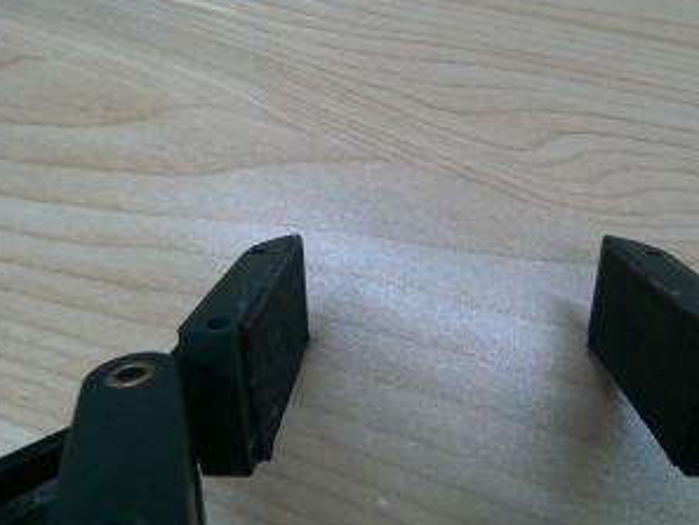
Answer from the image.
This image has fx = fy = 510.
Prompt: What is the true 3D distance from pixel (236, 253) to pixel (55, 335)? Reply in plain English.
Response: The segment joining pixel (236, 253) and pixel (55, 335) has a length of 0.041 m.

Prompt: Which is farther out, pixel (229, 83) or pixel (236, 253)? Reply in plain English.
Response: Of pixel (229, 83) and pixel (236, 253), the one with the larger depth is pixel (229, 83).

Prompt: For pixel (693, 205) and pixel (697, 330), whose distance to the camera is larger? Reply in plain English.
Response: Between pixel (693, 205) and pixel (697, 330), the greater distance from the camera belongs to pixel (693, 205).

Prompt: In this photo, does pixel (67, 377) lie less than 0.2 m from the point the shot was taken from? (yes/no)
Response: Yes

